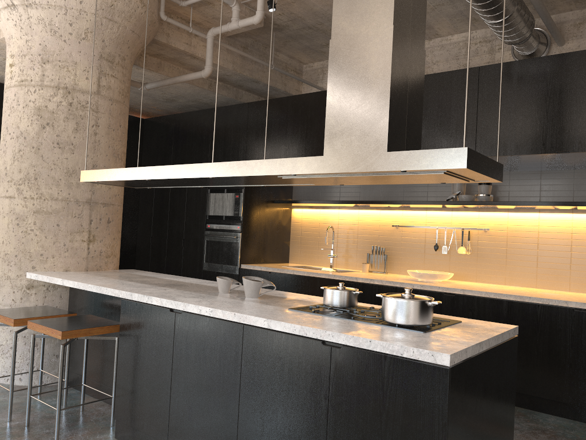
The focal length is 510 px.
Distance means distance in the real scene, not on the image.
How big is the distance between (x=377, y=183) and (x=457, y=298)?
228 cm

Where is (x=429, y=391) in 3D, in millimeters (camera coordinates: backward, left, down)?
(-1993, -536, 671)

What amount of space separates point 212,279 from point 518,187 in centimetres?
387

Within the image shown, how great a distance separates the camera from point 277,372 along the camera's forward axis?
2.46 meters

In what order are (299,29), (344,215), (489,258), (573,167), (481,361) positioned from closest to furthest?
(481,361) < (573,167) < (489,258) < (299,29) < (344,215)

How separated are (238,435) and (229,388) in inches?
9.4

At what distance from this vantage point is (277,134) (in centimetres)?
617

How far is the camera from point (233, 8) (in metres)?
4.95

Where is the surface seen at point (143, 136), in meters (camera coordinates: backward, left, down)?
(-7.83, 2.30, -1.29)

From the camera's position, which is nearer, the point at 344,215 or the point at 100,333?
the point at 100,333

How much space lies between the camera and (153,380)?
304 cm

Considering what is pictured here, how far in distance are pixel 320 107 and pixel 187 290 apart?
307 cm

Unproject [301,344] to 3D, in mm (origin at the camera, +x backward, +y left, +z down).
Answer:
(-2385, -42, 582)

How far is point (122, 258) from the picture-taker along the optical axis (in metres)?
7.60

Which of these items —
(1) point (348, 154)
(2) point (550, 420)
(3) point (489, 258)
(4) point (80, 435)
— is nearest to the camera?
(1) point (348, 154)

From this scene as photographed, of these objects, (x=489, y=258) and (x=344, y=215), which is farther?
(x=344, y=215)

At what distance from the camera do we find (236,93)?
6948 millimetres

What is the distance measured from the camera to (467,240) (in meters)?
5.69

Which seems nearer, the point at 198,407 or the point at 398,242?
the point at 198,407

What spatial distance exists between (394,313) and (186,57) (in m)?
4.40

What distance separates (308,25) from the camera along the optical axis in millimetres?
5892

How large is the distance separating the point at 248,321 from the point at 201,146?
4.76m

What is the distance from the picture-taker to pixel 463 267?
5.71m
